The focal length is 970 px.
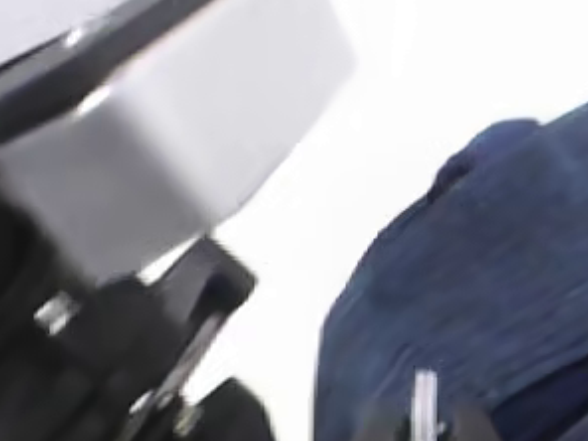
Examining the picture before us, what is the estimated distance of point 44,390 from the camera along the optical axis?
154mm

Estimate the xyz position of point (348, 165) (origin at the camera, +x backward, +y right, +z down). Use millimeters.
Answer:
(-758, 42, -42)

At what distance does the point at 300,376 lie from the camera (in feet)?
1.856

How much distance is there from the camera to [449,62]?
31.96 inches

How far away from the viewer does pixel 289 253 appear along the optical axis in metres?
0.696

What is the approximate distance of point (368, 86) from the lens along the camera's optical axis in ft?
2.835

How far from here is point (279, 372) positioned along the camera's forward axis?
0.582 metres

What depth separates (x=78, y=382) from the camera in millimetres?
157

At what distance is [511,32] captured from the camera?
731mm

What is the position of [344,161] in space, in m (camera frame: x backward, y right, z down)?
(-0.766, 0.040, -0.046)

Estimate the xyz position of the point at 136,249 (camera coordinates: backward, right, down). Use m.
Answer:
(-0.118, -0.018, 0.003)

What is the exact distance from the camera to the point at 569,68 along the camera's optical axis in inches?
27.39

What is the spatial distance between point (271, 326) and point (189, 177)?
20.40 inches
